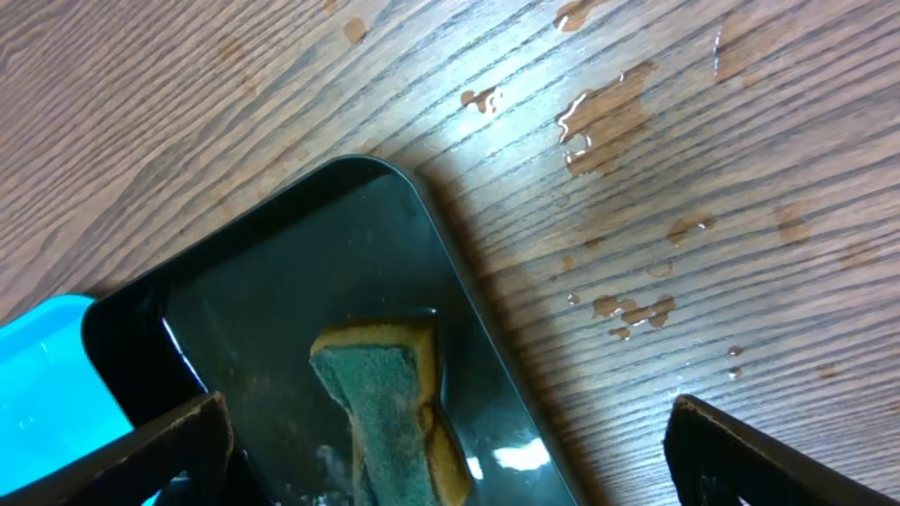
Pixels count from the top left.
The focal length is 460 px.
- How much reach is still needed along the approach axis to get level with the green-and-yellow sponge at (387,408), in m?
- 0.077 m
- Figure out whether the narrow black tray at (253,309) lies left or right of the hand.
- Left
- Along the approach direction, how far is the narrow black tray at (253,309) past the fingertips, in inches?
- 4.9 in
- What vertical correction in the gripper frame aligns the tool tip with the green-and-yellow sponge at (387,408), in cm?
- Down: 7.0 cm
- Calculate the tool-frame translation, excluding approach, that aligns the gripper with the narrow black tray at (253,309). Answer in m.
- Left: 0.098 m, down: 0.052 m
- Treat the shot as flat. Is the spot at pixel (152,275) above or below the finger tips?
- Above
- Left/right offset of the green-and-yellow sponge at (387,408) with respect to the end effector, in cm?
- Left: 2.5 cm
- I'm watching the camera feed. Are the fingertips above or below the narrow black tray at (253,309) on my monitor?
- Below
